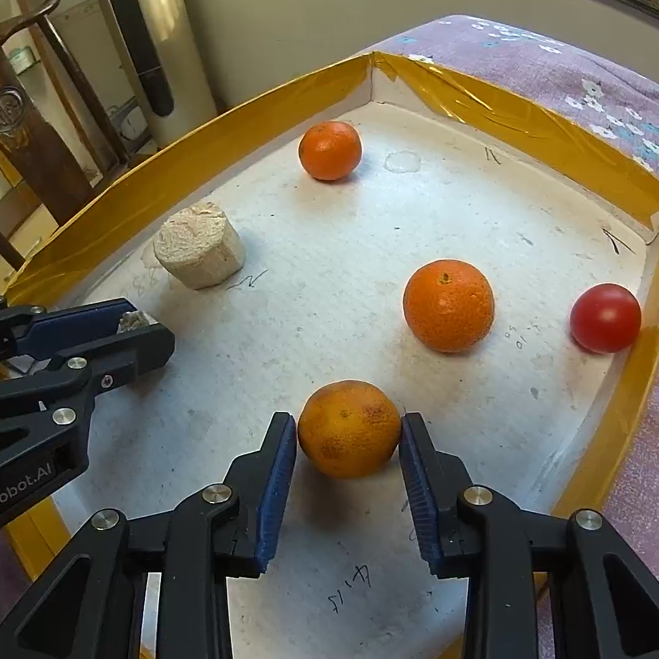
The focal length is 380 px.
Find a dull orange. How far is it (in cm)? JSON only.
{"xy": [349, 429], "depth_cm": 10.2}
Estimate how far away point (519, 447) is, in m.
0.124
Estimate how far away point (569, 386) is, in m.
0.133
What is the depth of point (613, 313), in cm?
12.1
